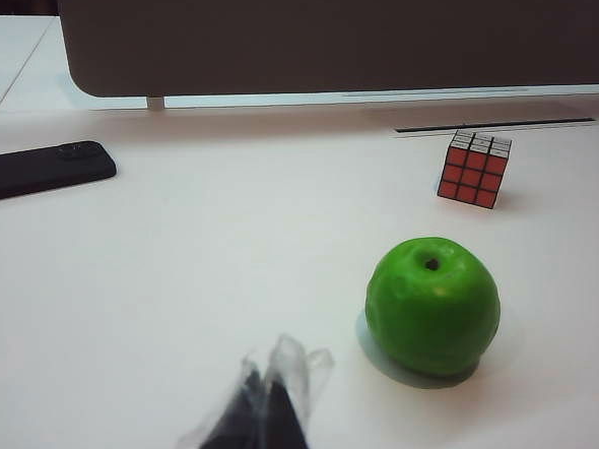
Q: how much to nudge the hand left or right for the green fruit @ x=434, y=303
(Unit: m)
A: 0.08 m right
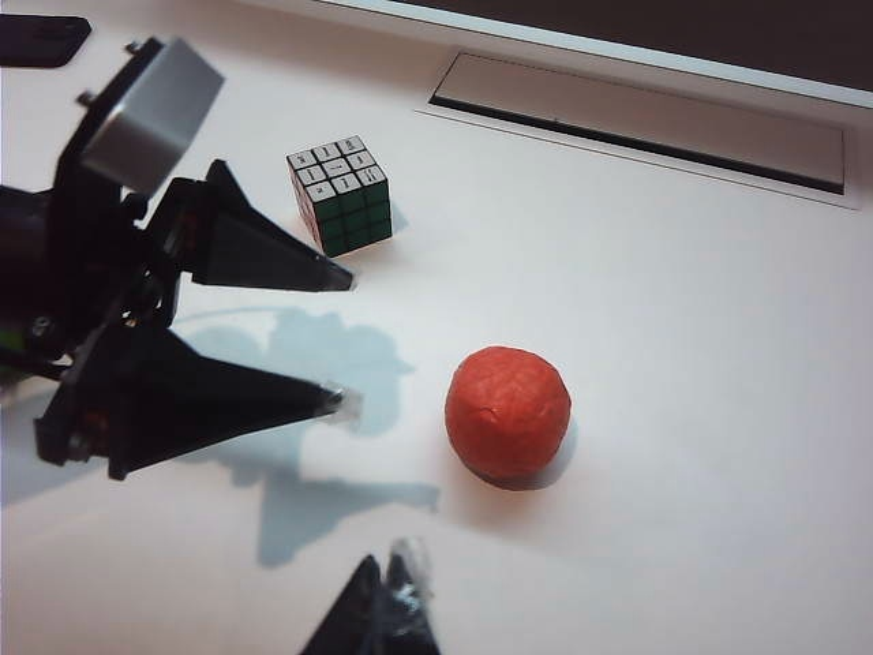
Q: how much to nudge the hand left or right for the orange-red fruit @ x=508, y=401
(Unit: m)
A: 0.04 m right
